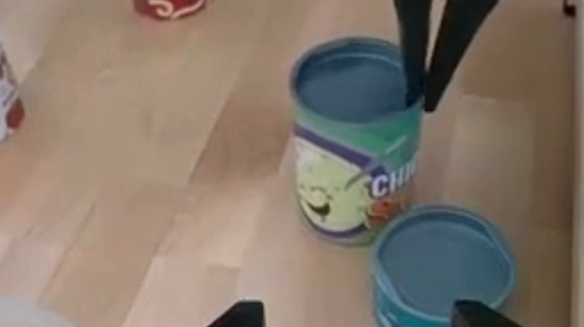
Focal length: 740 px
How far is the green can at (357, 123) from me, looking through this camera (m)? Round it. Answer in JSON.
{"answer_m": 0.33}
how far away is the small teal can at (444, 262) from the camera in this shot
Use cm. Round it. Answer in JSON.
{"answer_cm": 34}
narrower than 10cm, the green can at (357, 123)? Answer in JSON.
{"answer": true}
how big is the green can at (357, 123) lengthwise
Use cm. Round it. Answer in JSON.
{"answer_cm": 10}
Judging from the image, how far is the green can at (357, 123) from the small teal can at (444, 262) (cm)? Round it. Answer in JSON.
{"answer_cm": 8}
